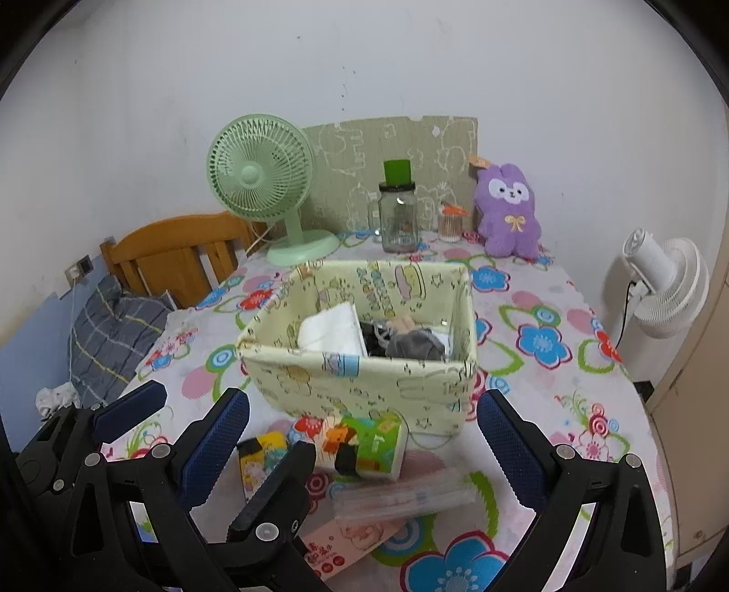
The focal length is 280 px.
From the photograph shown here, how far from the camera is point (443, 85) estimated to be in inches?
17.58

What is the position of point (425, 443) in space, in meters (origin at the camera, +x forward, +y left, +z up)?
(0.231, -0.057, -0.119)

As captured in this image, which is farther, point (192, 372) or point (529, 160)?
point (529, 160)

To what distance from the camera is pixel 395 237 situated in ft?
1.757

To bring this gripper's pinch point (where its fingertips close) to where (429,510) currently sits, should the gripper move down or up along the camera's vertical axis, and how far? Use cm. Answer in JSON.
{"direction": "down", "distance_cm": 10.7}

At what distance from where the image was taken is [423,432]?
232 millimetres

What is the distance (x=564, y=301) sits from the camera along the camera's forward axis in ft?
1.217

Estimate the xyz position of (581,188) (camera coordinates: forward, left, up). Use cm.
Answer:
(49.3, -54.9, 31.0)

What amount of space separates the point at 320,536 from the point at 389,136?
694 millimetres

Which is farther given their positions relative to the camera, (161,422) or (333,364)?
(161,422)

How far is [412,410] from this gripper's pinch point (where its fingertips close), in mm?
104

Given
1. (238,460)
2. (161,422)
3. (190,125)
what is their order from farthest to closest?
(190,125) → (161,422) → (238,460)

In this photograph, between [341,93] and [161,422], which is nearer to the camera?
[161,422]

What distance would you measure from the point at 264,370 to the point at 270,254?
1.448ft

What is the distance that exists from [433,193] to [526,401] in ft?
1.704

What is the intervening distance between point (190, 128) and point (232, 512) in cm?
89.8

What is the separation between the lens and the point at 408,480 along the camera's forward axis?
189 mm

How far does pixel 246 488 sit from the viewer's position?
0.603 ft

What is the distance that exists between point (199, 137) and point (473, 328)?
844mm

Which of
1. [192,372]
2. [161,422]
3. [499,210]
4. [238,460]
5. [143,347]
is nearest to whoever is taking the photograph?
[238,460]

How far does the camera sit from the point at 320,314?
0.302 m

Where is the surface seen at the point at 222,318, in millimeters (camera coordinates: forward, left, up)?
(440, 240, -10)

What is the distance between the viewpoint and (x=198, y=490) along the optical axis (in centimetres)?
6.2

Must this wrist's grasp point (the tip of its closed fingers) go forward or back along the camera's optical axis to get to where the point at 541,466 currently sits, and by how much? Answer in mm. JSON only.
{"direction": "back", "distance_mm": 70}

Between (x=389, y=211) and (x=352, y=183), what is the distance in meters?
0.184

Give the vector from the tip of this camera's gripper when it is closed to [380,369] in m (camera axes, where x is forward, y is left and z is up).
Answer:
(0.060, -0.011, -0.003)

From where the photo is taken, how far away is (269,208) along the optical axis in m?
0.479
